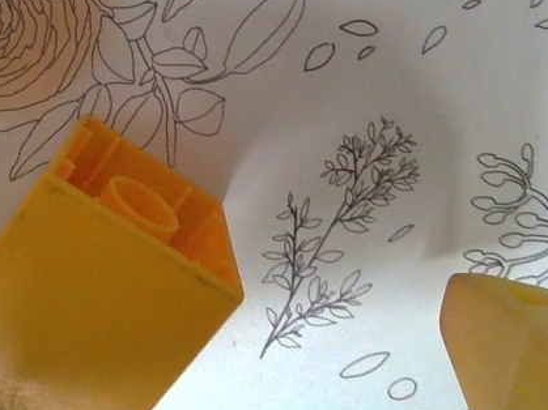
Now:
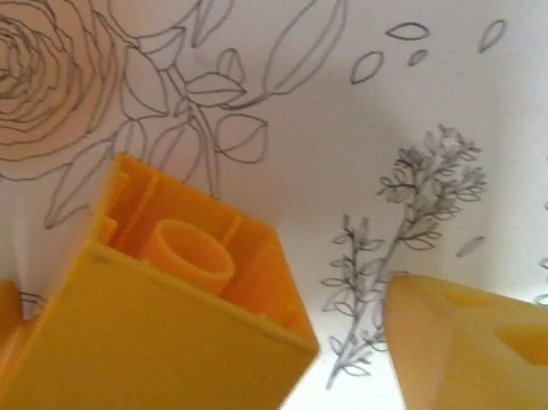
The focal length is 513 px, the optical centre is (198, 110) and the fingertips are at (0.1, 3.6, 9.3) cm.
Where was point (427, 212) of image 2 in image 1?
[364, 197]
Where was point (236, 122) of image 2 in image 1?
[196, 95]
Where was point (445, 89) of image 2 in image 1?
[388, 84]
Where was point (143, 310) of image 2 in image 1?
[93, 241]
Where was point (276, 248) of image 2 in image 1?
[220, 218]
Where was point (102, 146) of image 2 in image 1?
[70, 107]
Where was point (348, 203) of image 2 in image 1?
[293, 182]
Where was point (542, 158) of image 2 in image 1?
[471, 156]
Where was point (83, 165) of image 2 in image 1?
[50, 123]
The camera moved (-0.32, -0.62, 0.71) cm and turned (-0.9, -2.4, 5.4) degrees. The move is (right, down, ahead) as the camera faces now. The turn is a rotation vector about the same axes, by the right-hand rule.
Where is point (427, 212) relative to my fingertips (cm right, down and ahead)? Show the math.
In image 1: (364, 197)
Lens distortion: small
Corrected for the turn = (364, 197) rotated by (0.9, 2.4, -5.4) degrees = (395, 173)
Shift in y = 173 - 212 = -39 px
Pixels from centre = 173 - 110 = 63 px
Depth = (focal length * move down - pixels from centre * move ahead) / shift = (513 * (-0.62) - 63 * 0.71) / (-39) = (-318.06 - 44.73) / (-39) = -362.79 / (-39) = 9.3 cm
Right of the camera = (x - centre x) * depth / focal length = (427 - 198) * 9.3 / 513 = 4.2 cm
Down from the camera = (y - centre y) * depth / focal length = (212 - 110) * 9.3 / 513 = 1.8 cm
From the fingertips = (right, down, depth) - fingertips = (4.2, 1.8, 9.3) - (0.1, 3.6, 9.3) = (4.1, -1.8, 0.0) cm
Would closing now pinch that exact spot? maybe
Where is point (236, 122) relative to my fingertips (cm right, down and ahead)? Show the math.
In image 1: (196, 95)
Lens distortion: small
Corrected for the turn = (196, 95) rotated by (0.9, 2.4, -5.4) degrees = (216, 86)
Shift in y = 86 - 122 = -36 px
Pixels from centre = 86 - 110 = -24 px
Depth = (focal length * move down - pixels from centre * move ahead) / shift = (513 * (-0.62) - (-24) * 0.71) / (-36) = (-318.06 - (-17.04)) / (-36) = -301.02 / (-36) = 8.4 cm
Right of the camera = (x - centre x) * depth / focal length = (236 - 198) * 8.4 / 513 = 0.6 cm
Down from the camera = (y - centre y) * depth / focal length = (122 - 110) * 8.4 / 513 = 0.2 cm
From the fingertips = (right, down, depth) - fingertips = (0.6, 0.2, 8.4) - (0.1, 3.6, 9.3) = (0.5, -3.4, -0.9) cm
Would closing now pinch that exact spot? no
